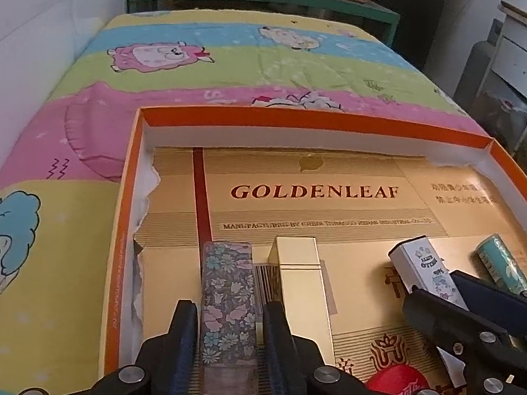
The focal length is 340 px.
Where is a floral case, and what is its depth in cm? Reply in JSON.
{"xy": [229, 319], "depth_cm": 11.5}
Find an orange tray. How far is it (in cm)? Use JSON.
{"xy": [125, 200], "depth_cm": 14.3}
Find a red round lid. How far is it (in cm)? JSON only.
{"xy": [393, 381], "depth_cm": 11.0}
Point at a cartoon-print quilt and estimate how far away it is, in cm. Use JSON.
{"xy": [33, 189], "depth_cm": 17.9}
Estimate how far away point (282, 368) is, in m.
0.083
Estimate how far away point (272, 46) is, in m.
0.390
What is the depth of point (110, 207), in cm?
17.6
